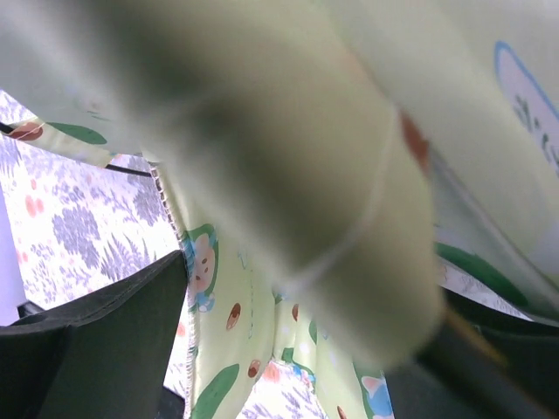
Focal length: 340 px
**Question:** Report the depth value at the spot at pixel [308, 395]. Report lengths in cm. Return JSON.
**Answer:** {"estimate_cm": 35.4}

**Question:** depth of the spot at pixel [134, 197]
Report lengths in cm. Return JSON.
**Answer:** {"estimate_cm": 44.0}

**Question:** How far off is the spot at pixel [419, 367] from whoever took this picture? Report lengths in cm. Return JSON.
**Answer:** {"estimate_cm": 9.3}

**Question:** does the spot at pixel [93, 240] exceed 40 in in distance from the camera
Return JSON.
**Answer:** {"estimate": false}

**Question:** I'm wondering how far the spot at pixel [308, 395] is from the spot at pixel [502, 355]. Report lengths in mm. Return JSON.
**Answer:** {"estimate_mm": 338}

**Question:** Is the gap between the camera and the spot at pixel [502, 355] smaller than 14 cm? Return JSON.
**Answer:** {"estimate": true}

